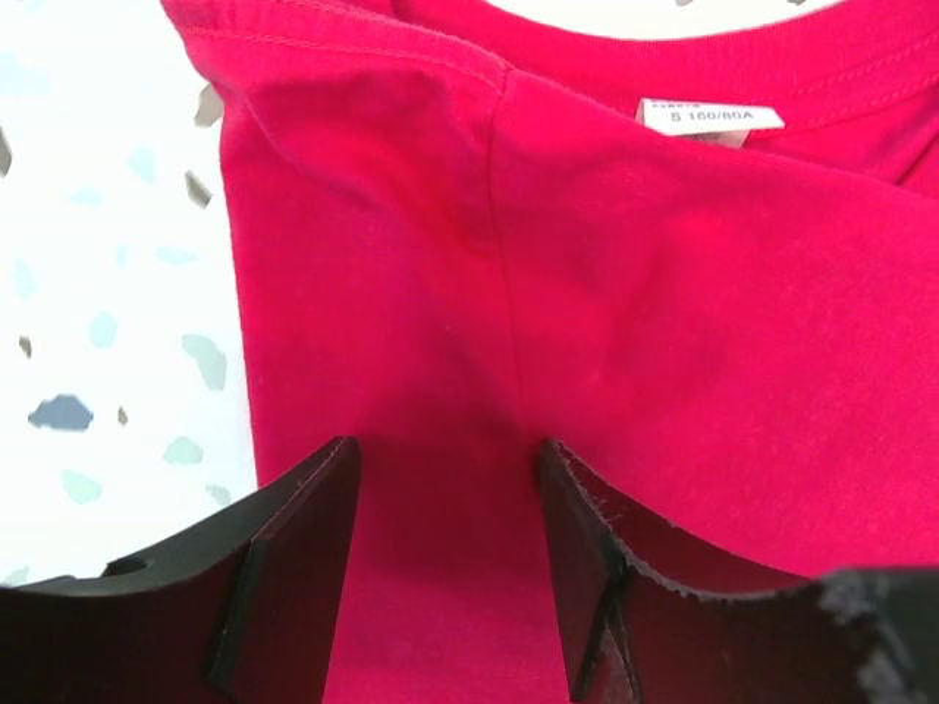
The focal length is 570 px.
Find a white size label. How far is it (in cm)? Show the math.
Location: (672, 118)
Endpoints: (637, 115), (783, 125)
Apparent span = sqrt((783 - 637)^2 + (125 - 115)^2) = 146 px
Actual span: about 3.5 cm
Depth = focal length * actual span / apparent span = 570 * 3.5 / 146 = 13.7 cm
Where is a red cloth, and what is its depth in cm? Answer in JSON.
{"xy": [487, 267], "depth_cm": 14.1}
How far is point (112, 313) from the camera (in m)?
0.158
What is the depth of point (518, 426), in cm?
14.7
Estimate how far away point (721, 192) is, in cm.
13.6
